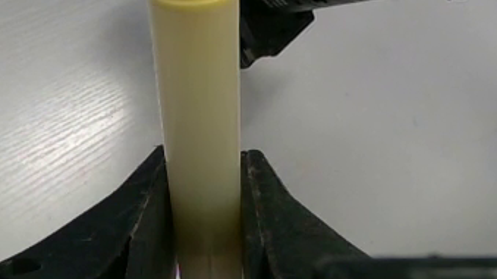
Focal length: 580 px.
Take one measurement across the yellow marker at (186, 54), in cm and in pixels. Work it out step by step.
Actual span ≈ 1.4 cm
Opposite edges: (155, 55), (238, 54)
Span in the image = √((238 − 155)² + (55 − 54)²) = 83 px
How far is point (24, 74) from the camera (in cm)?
40.6
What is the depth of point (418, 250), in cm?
44.5
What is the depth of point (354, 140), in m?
0.468
